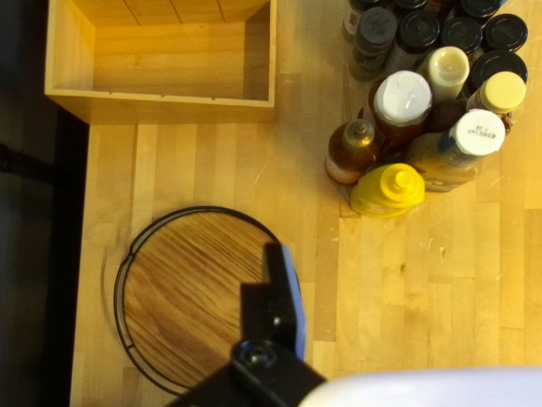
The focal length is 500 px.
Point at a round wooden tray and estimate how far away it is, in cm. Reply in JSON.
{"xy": [195, 256], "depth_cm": 65.4}
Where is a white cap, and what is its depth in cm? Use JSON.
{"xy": [404, 92], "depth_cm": 51.0}
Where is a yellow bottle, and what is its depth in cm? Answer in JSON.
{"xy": [388, 189], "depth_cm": 51.6}
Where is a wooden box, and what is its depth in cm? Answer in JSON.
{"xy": [160, 58], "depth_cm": 70.0}
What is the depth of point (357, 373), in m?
0.636
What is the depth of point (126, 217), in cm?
69.9
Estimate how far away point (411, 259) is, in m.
0.639
